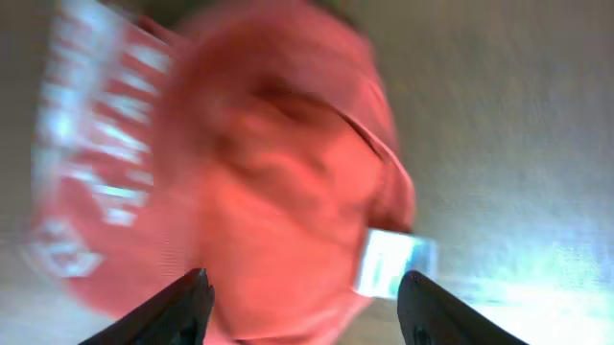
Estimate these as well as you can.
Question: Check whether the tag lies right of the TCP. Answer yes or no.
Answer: yes

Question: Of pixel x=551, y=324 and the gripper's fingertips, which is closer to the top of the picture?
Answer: the gripper's fingertips

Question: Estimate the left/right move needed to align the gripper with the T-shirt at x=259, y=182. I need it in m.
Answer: left by 0.026m

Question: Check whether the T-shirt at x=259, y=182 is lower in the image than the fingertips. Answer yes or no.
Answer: no

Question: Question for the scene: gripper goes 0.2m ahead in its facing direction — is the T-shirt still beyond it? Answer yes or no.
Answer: no

